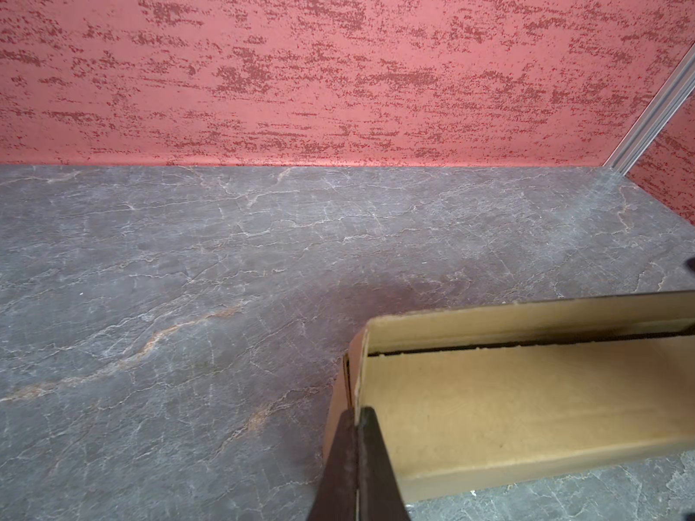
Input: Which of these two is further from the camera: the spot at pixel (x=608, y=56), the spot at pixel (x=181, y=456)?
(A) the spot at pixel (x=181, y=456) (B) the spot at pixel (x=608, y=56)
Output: (B) the spot at pixel (x=608, y=56)
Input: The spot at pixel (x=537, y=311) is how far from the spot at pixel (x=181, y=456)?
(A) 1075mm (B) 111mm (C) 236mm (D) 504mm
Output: (C) 236mm
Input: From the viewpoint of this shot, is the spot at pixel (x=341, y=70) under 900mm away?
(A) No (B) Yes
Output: (B) Yes
